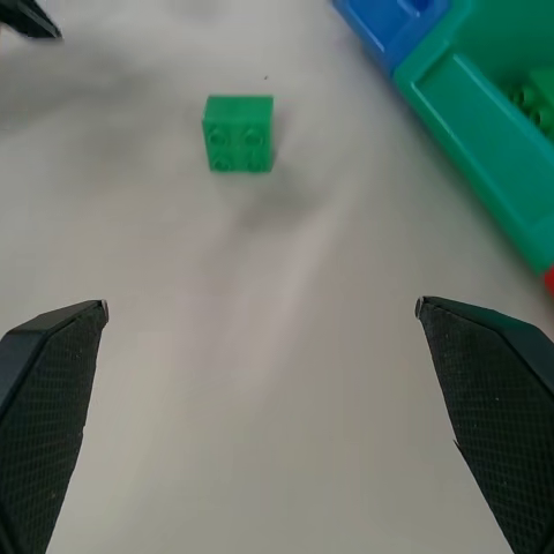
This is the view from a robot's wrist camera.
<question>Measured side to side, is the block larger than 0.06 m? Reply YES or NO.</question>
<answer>NO</answer>
